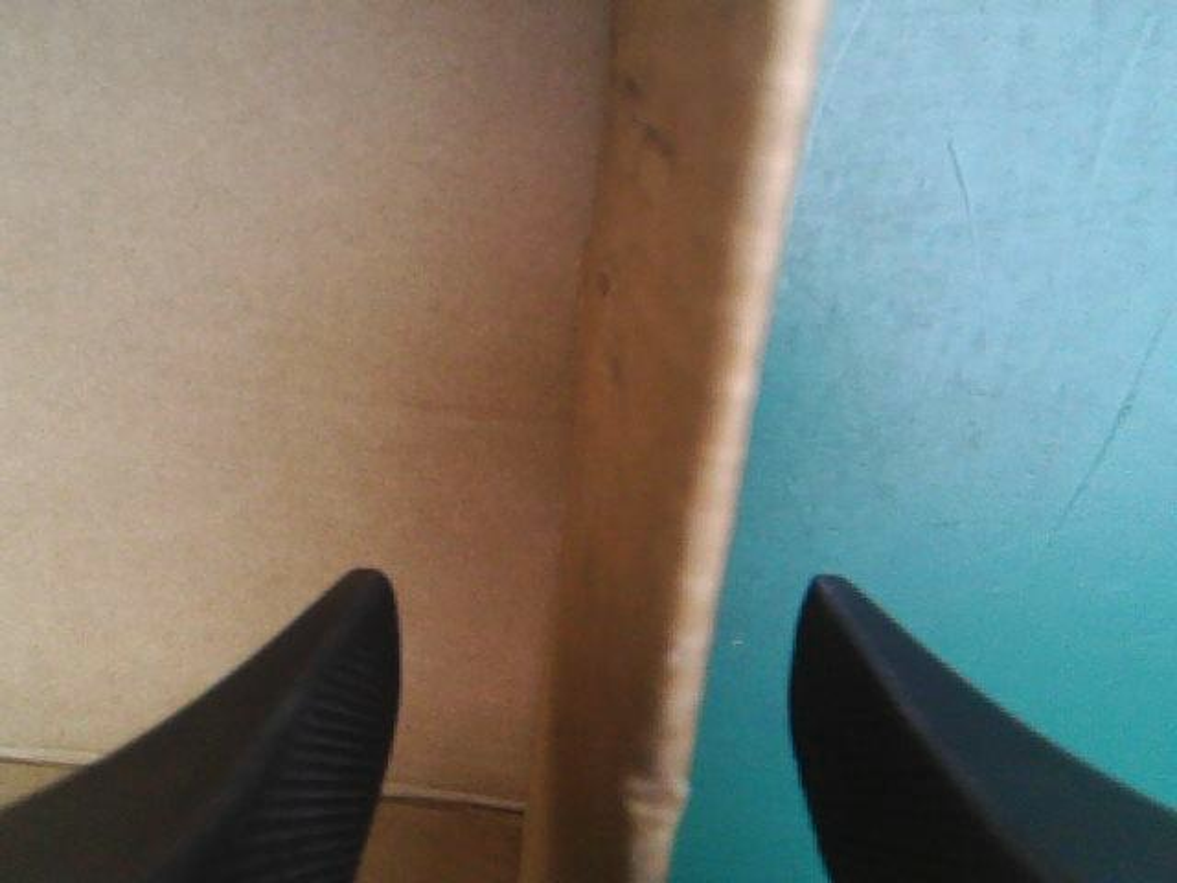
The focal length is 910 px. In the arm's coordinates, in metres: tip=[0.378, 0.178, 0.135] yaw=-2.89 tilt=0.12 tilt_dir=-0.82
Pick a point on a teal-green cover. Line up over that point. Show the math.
Teal-green cover: at (975, 276)
Spot straight below the gripper: (605, 534)
Offset right in the image ~ 0.062 m
Offset up in the image ~ 0.045 m
Image right, in the arm's axes = (cos(yaw), sin(yaw)) = (cos(-2.89), sin(-2.89)) = (-0.969, -0.249)
Image up, in the arm's axes = (-sin(yaw), cos(yaw)) = (0.249, -0.969)
Move = offset right * image right + offset up * image up = 0.062 * (-0.969, -0.249) + 0.045 * (0.249, -0.969) = (-0.049, -0.059) m
Goal = tip + move = (0.378, 0.178) + (-0.049, -0.059) = (0.329, 0.119) m
Distance to move = sqrt((-0.049)**2 + (-0.059)**2) = 0.077 m
Lined up before moving (within 0.02 m)? 0.077 >= 0.02, so no
